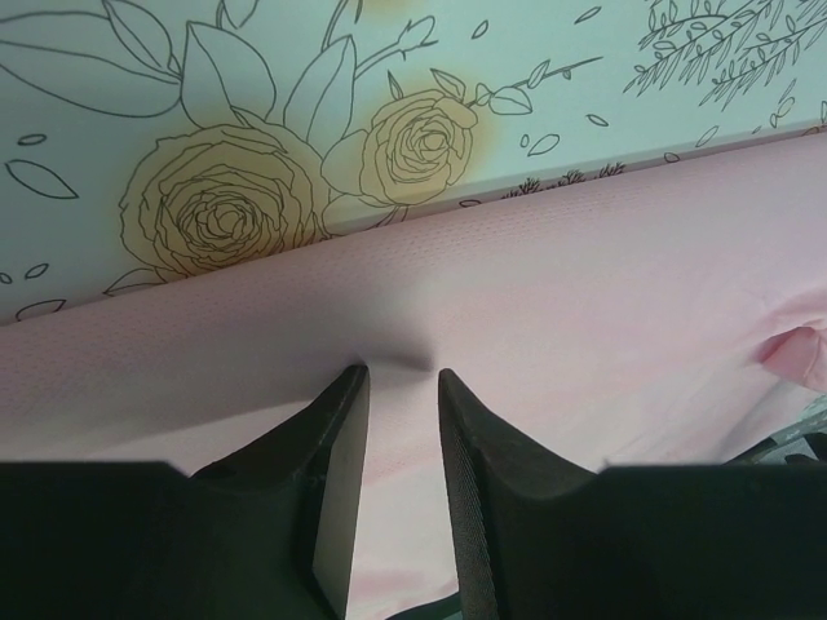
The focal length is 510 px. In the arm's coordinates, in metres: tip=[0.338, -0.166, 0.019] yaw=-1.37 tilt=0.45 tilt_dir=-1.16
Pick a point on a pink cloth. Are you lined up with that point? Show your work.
Pink cloth: at (610, 310)
Where the gripper would land: (398, 376)
Offset right in the image ≈ 0.076 m
Offset up in the image ≈ -0.001 m
Image right, in the arm's axes = (cos(yaw), sin(yaw)) = (cos(-1.37), sin(-1.37)) = (0.199, -0.980)
Image up, in the arm's axes = (-sin(yaw), cos(yaw)) = (0.980, 0.199)
Move = offset right × image right + offset up × image up = 0.076 × (0.199, -0.980) + (-0.001) × (0.980, 0.199) = (0.014, -0.075) m
New position = tip + move = (0.338, -0.166) + (0.014, -0.075) = (0.352, -0.241) m
Length of the move = √(0.014² + (-0.075)²) = 0.076 m
Lined up (within 0.02 m)? 0.076 ≥ 0.02, so no
